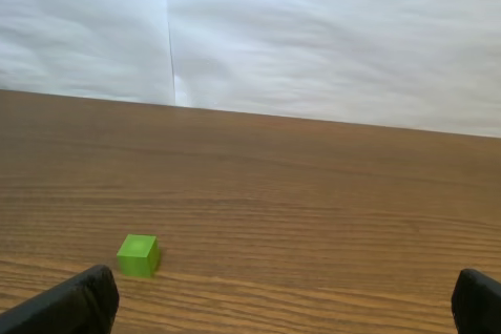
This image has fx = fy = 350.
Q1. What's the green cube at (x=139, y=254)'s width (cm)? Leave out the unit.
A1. 3.4

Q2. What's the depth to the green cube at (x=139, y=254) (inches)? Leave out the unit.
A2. 11.7

